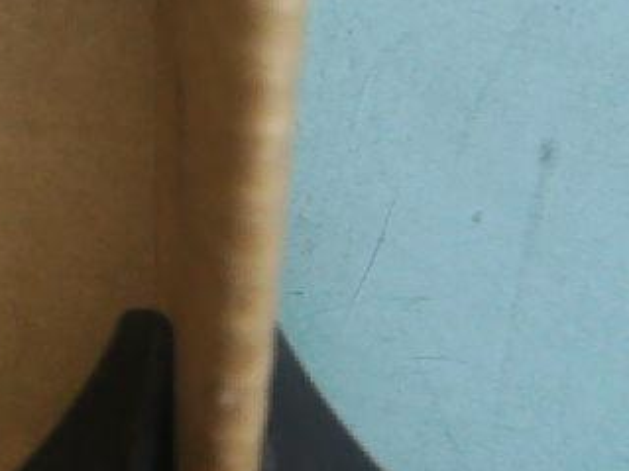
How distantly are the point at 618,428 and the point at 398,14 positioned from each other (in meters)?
0.17

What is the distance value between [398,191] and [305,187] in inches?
1.37

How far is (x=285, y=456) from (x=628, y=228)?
1.052 ft

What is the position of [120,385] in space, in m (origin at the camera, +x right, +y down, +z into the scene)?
(-0.019, 0.015, 0.098)

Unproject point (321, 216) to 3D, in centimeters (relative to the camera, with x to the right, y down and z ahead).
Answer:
(0.3, -0.7, 37.2)

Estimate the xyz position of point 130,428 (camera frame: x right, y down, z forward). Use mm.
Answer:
(-17, 18, 91)

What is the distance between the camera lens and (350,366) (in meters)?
0.37

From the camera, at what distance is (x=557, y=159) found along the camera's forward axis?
385 mm

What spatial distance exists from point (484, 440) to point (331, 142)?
0.12m

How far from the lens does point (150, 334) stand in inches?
4.37

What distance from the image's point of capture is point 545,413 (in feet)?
1.23

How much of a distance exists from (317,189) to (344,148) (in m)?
0.02

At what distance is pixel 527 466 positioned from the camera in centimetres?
37.2

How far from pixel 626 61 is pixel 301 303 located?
0.16 m

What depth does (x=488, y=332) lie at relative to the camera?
0.38 metres

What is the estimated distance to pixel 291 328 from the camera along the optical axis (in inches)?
14.43

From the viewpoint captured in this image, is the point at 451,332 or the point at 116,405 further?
the point at 451,332

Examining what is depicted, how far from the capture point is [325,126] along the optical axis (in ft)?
1.23

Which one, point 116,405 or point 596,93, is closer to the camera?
point 116,405

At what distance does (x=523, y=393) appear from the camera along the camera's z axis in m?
0.37
